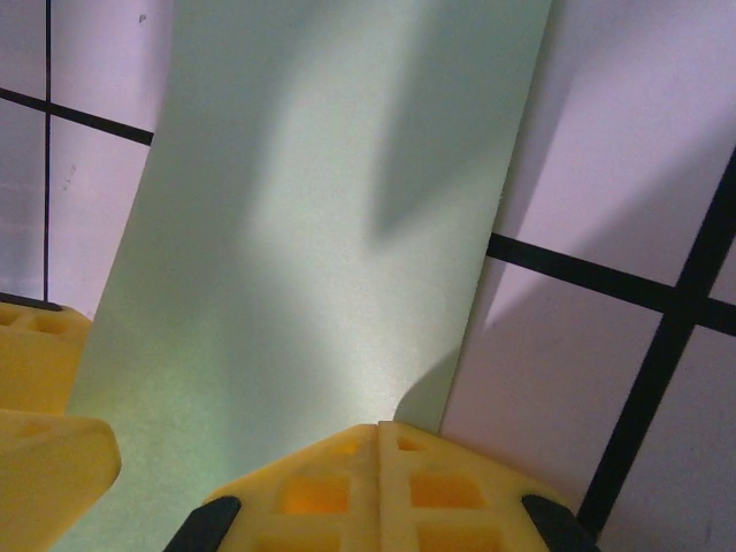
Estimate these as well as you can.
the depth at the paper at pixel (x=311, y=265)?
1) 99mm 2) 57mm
1) 99mm
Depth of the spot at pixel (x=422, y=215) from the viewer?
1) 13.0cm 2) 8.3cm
2) 8.3cm
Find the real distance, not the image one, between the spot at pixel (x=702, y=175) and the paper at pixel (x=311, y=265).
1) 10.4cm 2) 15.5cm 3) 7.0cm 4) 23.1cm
3) 7.0cm
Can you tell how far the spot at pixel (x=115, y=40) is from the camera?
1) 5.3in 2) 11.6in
1) 5.3in
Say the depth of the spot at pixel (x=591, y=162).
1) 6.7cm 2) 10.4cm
1) 6.7cm
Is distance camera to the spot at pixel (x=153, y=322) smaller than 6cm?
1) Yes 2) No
2) No
